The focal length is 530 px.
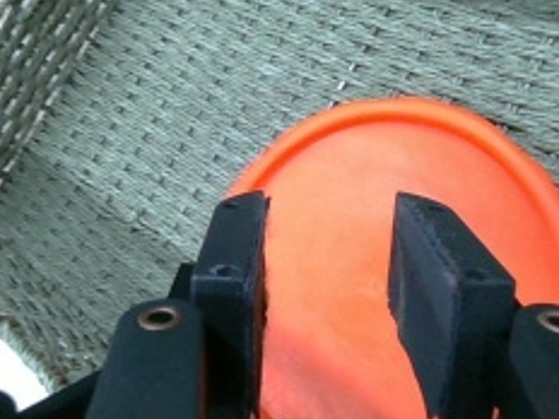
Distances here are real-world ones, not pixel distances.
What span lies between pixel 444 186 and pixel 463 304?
5.31 inches

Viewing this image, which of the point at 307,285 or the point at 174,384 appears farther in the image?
the point at 307,285

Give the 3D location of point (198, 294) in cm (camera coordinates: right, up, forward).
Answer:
(-1.1, -1.2, 7.4)

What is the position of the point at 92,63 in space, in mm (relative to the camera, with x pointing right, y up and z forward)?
(-122, 96, 339)

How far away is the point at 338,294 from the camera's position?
20.7 cm

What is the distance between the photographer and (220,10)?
303mm

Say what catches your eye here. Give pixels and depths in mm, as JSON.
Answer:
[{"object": "orange plate", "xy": [492, 205], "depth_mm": 190}]

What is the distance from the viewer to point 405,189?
20.7cm

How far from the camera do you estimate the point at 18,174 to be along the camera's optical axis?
337 mm

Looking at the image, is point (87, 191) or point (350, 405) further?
point (87, 191)

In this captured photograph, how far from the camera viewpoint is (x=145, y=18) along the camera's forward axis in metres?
0.329

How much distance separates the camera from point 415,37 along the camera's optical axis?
0.244 m

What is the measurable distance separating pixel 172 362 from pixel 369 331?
0.483 ft

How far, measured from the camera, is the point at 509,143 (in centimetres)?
18.7

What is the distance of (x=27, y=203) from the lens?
32.6 cm

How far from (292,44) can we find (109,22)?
0.143 meters

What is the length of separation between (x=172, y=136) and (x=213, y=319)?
0.229 meters
